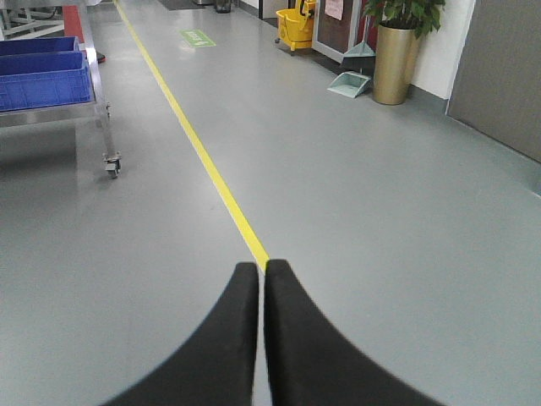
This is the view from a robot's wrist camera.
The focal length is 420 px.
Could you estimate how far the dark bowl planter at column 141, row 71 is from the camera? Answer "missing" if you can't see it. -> missing
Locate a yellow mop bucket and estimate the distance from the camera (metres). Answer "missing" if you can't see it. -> column 295, row 28, 3.92 metres
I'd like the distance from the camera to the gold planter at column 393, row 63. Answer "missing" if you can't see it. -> 2.85 metres
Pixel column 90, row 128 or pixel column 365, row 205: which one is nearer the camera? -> pixel column 365, row 205
